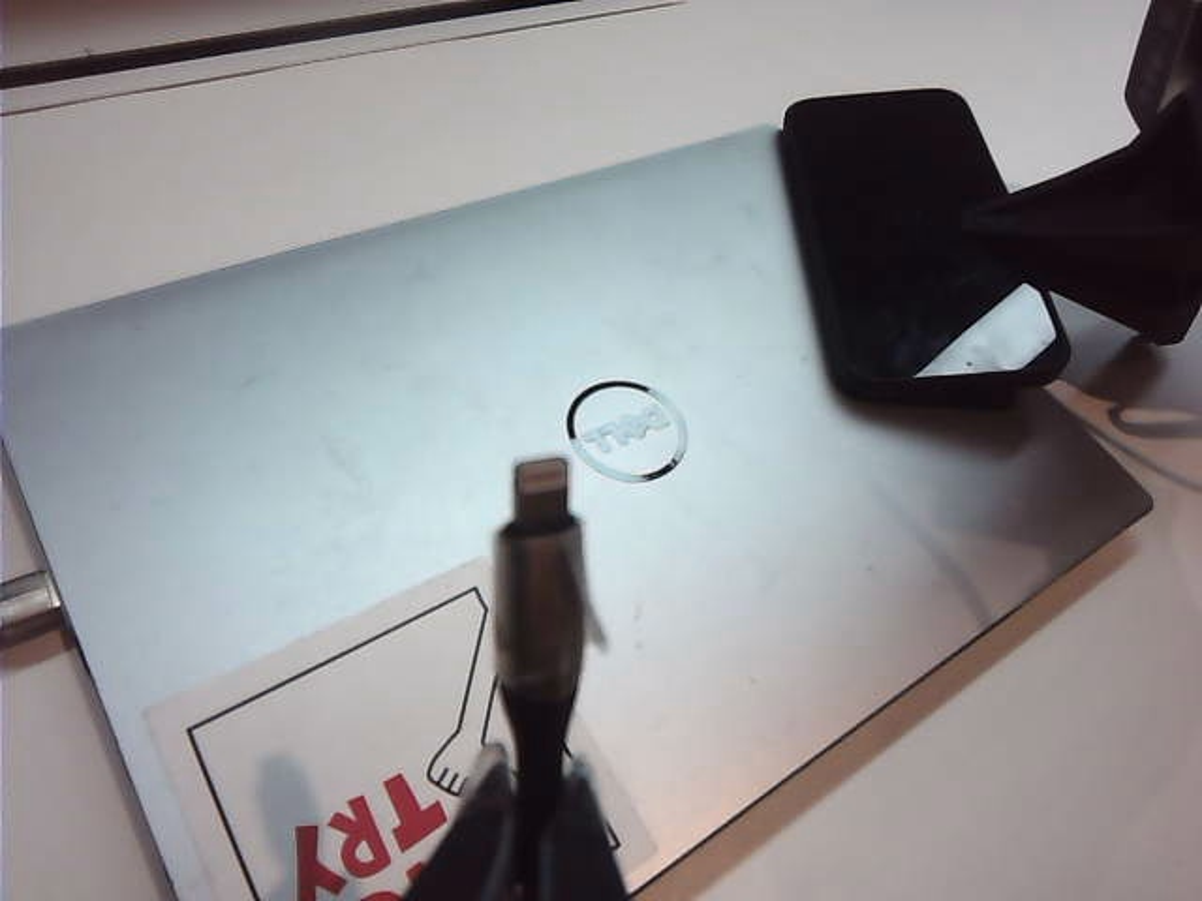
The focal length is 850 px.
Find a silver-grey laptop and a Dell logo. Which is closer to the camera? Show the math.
Silver-grey laptop: pixel (260, 445), depth ~ 25.1 cm
Dell logo: pixel (628, 432), depth ~ 28.1 cm
Compare the depths: 25.1 < 28.1
Answer: silver-grey laptop
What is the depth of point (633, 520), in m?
0.262
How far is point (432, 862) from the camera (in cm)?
7.9
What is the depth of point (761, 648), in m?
0.247
